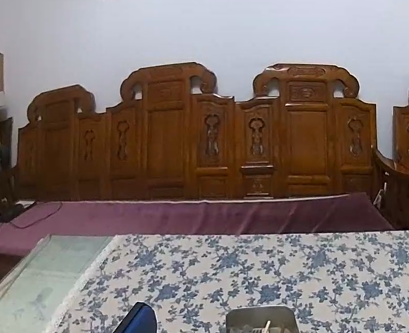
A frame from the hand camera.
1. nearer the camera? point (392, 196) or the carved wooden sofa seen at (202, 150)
point (392, 196)
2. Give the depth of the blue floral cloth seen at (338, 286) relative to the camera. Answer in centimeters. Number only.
62.8
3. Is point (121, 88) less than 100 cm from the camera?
no
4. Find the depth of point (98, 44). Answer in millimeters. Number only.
1682
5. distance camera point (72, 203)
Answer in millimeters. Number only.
1688
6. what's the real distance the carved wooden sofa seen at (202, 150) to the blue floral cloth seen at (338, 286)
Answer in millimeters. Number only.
1070
